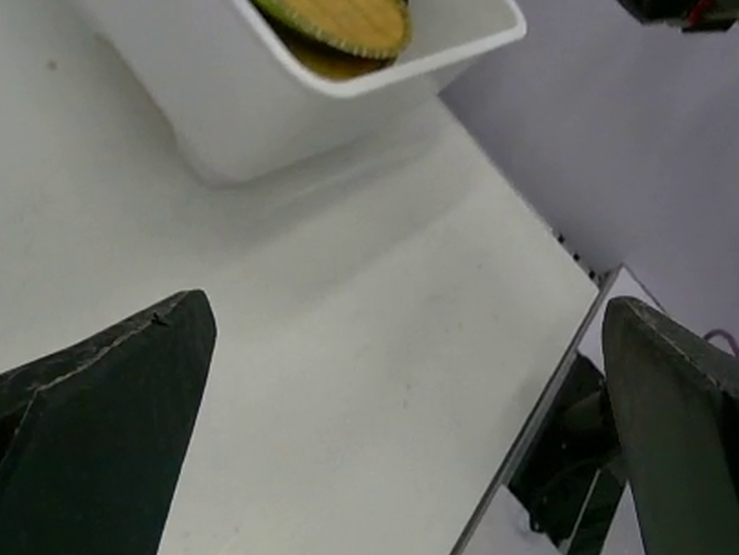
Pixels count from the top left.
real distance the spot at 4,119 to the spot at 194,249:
15.7 centimetres
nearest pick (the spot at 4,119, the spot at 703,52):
the spot at 4,119
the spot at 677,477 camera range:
10.3 centimetres
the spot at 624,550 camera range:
66.1 centimetres
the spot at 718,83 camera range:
72.5 centimetres
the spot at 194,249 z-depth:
55.3 centimetres
